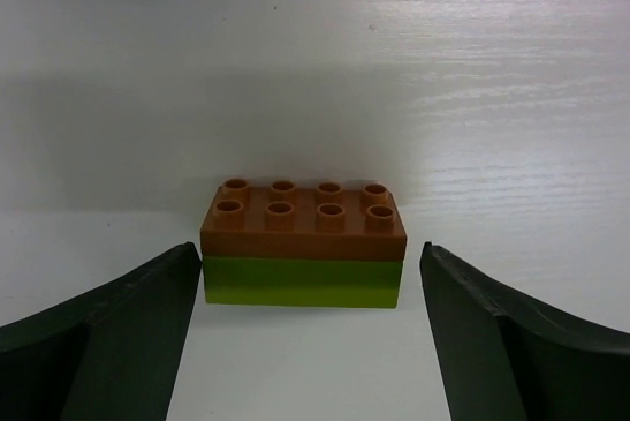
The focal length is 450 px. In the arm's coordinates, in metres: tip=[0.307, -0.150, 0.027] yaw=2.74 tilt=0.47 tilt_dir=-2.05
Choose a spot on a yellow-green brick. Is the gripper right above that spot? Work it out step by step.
Yellow-green brick: at (302, 282)
Going straight down, the gripper lands at: (307, 254)
Offset right in the picture ≈ -0.003 m
Offset up in the picture ≈ -0.007 m
Picture right, in the arm's axes = (cos(yaw), sin(yaw)) = (cos(2.74), sin(2.74)) = (-0.920, 0.391)
Picture up, in the arm's axes = (-sin(yaw), cos(yaw)) = (-0.391, -0.920)
Move = offset right * picture right + offset up * picture up = -0.003 * (-0.920, 0.391) + (-0.007) * (-0.391, -0.920) = (0.005, 0.005) m
New position = tip + move = (0.307, -0.150) + (0.005, 0.005) = (0.312, -0.145) m
Length of the move = sqrt(0.005^2 + 0.005^2) = 0.007 m
Lined up (within 0.02 m)? 0.007 < 0.02, so yes
